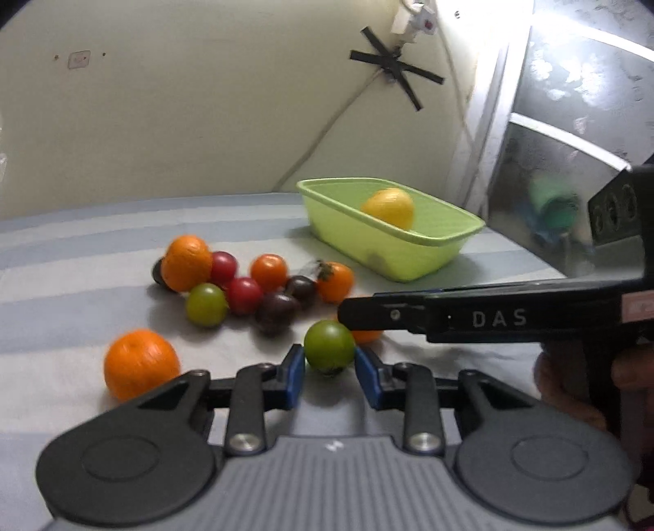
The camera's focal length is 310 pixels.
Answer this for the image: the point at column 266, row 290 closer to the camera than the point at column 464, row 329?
no
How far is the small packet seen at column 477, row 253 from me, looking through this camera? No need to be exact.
not in view
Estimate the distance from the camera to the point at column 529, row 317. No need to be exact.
0.10 meters
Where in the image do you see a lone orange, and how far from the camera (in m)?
column 141, row 364, 0.11 meters
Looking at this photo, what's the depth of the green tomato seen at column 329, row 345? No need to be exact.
0.14 meters
